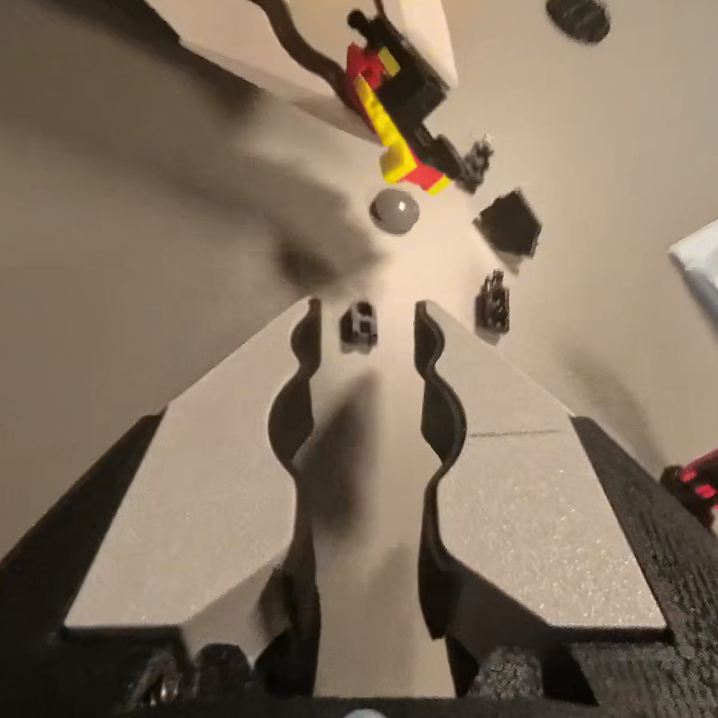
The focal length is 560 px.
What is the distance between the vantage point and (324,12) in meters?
0.213

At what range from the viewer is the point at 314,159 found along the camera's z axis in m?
0.187

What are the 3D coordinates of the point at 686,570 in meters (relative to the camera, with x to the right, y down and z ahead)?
(0.041, 0.026, 0.069)

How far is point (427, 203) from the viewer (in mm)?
195

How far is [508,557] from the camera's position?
71mm

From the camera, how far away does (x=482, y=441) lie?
0.089 m

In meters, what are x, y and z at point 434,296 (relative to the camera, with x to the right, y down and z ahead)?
(0.025, -0.021, 0.182)

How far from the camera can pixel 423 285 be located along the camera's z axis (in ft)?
0.597

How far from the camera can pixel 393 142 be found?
0.145 m

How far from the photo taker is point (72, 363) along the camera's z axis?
0.469 ft

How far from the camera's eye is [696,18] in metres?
0.292
